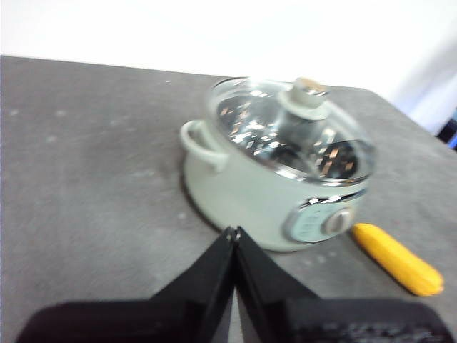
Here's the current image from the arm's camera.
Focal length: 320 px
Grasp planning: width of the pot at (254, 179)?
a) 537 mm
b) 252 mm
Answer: b
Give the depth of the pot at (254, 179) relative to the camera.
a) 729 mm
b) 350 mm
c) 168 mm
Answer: b
